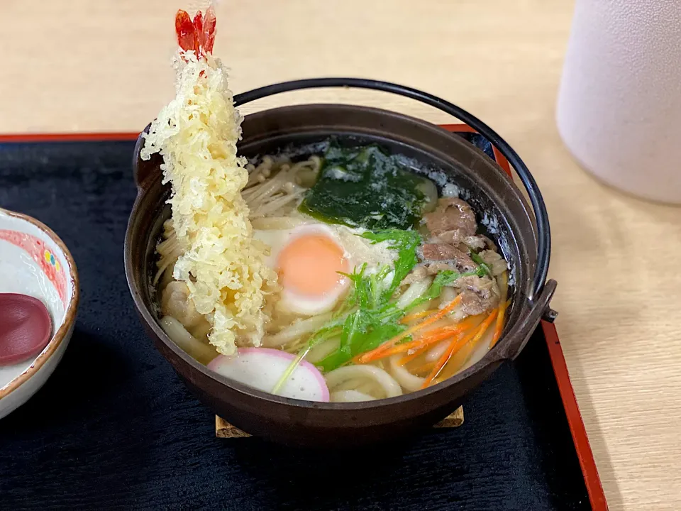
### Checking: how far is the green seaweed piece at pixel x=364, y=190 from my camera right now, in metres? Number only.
0.472

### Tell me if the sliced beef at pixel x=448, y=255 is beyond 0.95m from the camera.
No.

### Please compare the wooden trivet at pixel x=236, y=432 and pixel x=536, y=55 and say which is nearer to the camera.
wooden trivet at pixel x=236, y=432

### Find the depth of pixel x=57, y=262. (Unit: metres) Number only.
0.432

